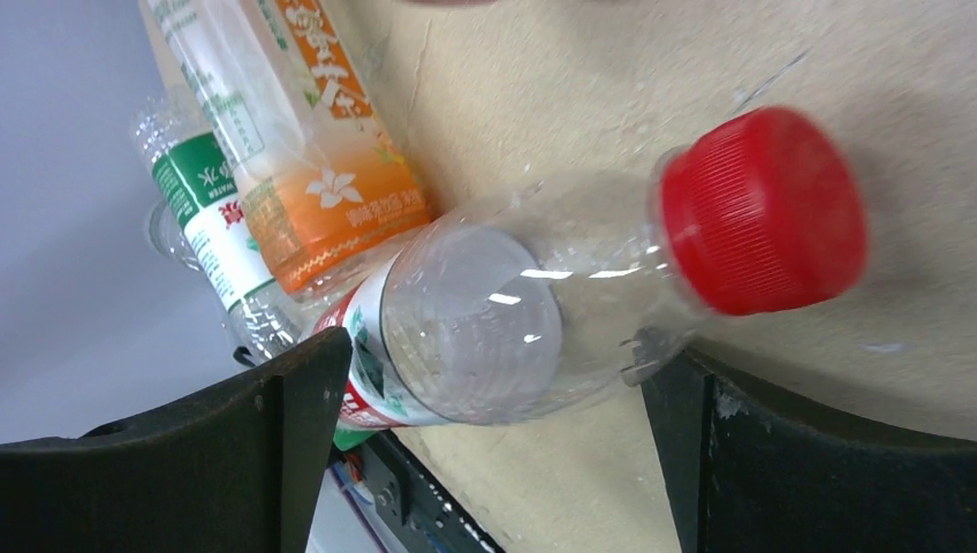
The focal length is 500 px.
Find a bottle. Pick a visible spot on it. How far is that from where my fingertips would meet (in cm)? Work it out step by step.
Where the fingertips would meet: pixel (492, 336), depth ~ 15.0 cm
Bottle: pixel (544, 296), depth ~ 10.4 cm
Ahead = object depth - fingertip depth = 10.4 - 15.0 = -4.6 cm
Right of the fingertips ~ 1.1 cm
Down from the fingertips ~ -1.3 cm
Total distance = sqrt(ahead**2 + right**2 + down**2) = sqrt((-4.6)**2 + 1.1**2 + (-1.3)**2) = 4.9 cm
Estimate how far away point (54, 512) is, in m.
0.053
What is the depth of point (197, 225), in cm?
26.9
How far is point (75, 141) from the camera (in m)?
0.420
